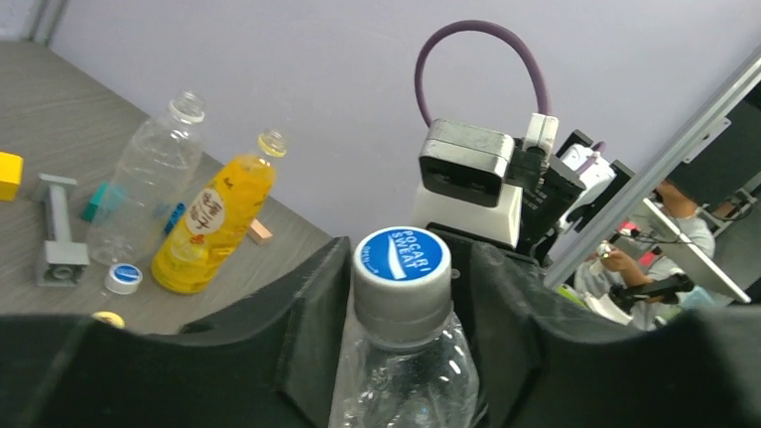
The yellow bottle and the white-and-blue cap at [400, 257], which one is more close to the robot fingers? That would be the white-and-blue cap.
